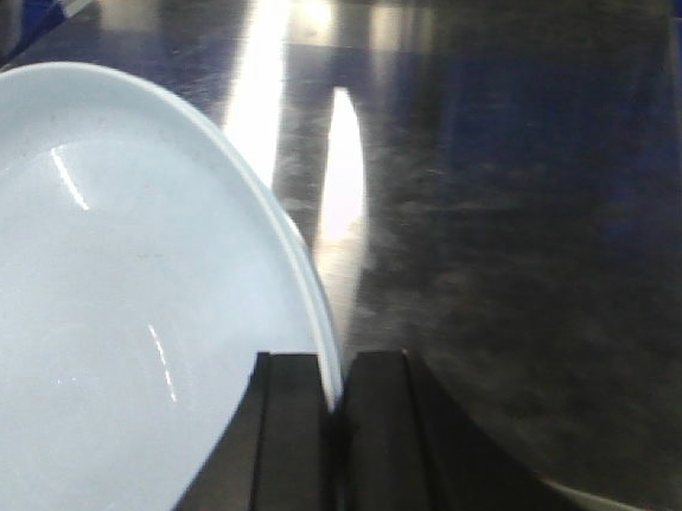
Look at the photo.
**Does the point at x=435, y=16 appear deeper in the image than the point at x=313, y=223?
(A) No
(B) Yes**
B

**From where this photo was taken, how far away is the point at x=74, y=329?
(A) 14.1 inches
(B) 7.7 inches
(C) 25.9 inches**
B

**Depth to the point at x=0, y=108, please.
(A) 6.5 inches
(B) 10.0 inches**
A

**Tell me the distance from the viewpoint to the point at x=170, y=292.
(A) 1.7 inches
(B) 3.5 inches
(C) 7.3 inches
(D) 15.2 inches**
C

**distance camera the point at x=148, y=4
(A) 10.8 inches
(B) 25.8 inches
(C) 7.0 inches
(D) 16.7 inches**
B

